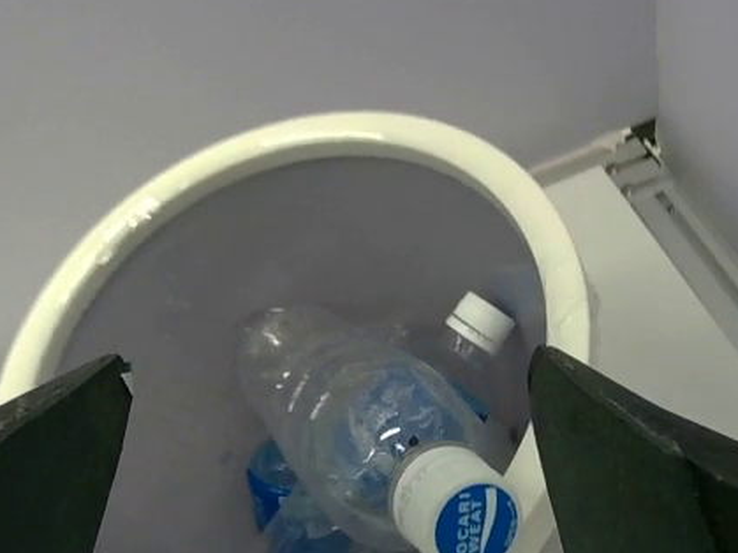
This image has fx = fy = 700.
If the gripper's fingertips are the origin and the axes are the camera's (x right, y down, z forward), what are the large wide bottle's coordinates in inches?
0.7, 2.1, 6.5
